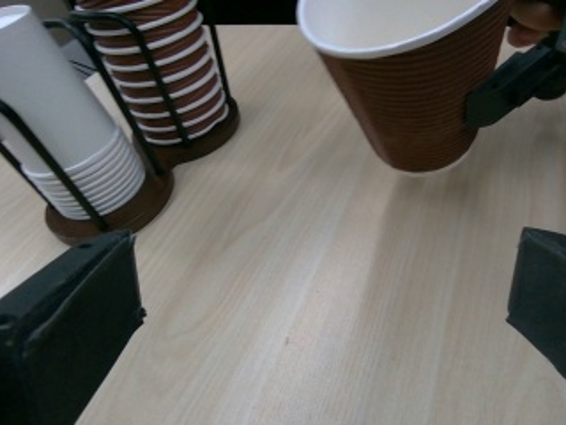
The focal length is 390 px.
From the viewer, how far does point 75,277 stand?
0.224 feet

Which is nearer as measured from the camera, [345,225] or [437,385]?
[437,385]

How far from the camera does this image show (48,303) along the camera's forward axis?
6.2 centimetres

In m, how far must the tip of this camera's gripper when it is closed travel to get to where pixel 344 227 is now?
0.155

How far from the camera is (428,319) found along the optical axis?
209 millimetres

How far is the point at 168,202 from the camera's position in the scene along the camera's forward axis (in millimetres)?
315

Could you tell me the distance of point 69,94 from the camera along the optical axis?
25.2cm

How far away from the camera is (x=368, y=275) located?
23.5 cm

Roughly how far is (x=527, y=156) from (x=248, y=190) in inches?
8.39

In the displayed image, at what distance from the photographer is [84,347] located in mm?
68

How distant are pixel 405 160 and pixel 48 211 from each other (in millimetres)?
280

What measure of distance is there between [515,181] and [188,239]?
0.238 metres

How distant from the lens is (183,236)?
287mm

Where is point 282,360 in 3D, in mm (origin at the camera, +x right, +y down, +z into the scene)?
(0, 81, 209)

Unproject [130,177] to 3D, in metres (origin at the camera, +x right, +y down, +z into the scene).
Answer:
(-0.119, -0.027, 0.303)

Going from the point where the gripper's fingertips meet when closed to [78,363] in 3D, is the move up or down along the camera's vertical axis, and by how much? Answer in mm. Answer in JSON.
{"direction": "down", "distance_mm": 19}

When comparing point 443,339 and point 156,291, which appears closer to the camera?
point 443,339

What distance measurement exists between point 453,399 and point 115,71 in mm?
319

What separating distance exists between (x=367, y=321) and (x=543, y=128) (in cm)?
21.9

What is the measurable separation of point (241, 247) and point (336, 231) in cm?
6.7

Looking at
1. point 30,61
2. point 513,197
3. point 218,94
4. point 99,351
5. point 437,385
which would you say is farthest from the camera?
point 218,94

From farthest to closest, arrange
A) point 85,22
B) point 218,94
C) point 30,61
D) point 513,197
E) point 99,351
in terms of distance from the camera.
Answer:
point 218,94 → point 85,22 → point 513,197 → point 30,61 → point 99,351

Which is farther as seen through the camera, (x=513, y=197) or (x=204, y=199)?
(x=204, y=199)

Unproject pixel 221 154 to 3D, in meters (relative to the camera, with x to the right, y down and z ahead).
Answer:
(-0.054, -0.052, 0.348)

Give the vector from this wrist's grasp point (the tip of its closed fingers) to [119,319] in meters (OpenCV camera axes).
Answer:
(-0.046, 0.014, -0.034)

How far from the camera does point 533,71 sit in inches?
6.77

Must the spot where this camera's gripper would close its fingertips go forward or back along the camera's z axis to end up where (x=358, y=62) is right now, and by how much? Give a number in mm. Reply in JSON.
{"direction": "forward", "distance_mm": 50}
